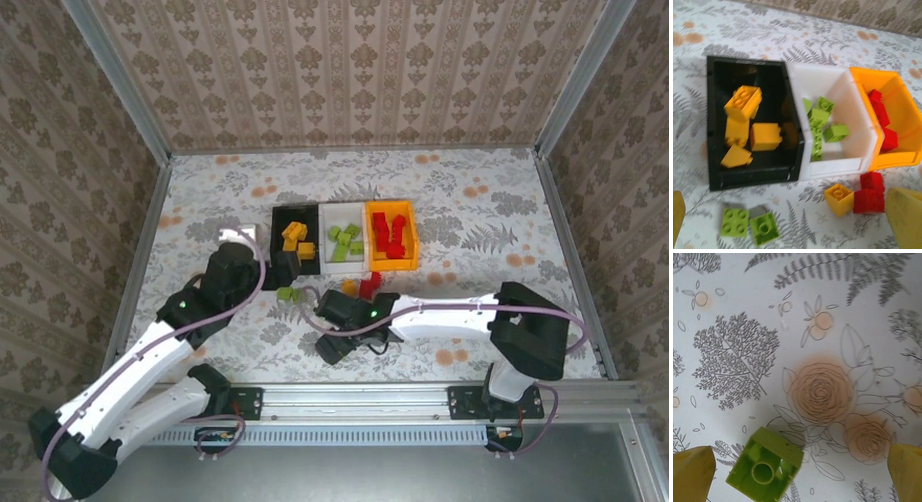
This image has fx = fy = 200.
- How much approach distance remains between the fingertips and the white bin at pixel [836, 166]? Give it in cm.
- 17.6 cm
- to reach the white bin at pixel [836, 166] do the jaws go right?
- yes
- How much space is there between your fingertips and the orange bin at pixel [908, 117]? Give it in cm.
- 37.0 cm
